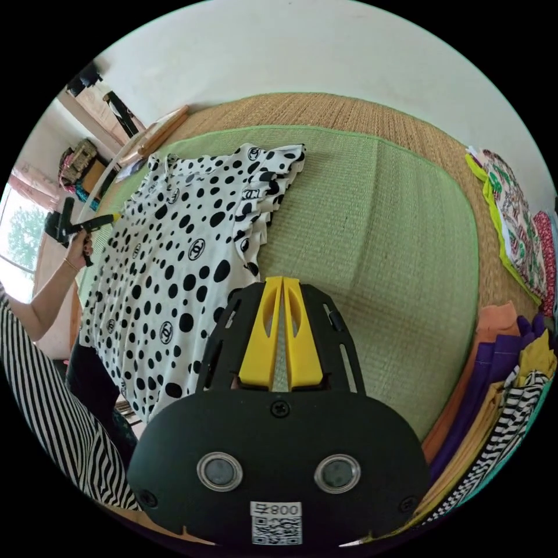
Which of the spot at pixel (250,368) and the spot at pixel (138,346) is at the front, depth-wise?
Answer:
The spot at pixel (250,368).
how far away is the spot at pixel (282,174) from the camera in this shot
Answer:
Around 24.3cm.
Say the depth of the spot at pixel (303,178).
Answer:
Around 25.1cm.
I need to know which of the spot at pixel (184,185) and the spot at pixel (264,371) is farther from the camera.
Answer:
The spot at pixel (184,185).
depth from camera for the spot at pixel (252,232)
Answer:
Around 24.1cm.
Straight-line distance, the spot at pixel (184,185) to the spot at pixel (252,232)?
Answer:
Around 26.6cm.
